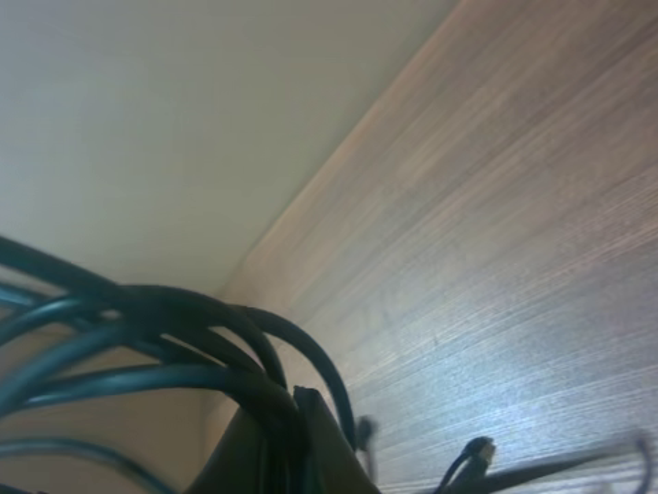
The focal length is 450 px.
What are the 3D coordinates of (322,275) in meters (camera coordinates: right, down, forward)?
(-0.012, 0.045, 0.719)

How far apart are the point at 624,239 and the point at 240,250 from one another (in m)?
0.737

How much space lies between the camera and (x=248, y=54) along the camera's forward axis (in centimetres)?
59.9

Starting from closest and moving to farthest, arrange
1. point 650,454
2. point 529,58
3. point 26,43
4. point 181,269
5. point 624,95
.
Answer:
point 650,454
point 624,95
point 529,58
point 26,43
point 181,269

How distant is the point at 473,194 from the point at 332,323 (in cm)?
28.6

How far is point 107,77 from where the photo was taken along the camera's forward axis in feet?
1.916

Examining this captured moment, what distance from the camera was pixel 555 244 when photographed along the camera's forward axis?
1.361 ft

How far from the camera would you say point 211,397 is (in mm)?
1025

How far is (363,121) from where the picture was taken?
0.710 meters

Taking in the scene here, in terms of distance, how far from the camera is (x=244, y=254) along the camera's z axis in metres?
0.987

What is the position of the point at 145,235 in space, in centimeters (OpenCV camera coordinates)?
(-37.4, -2.4, 87.5)

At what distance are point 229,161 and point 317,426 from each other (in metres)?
0.722

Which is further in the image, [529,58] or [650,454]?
[529,58]

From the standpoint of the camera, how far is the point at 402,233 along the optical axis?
583 millimetres

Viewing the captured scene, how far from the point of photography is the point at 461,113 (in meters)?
0.540

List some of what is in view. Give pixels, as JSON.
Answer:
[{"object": "cables", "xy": [128, 323]}]

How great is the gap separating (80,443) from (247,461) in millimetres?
1025

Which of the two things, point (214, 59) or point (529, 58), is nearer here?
point (529, 58)
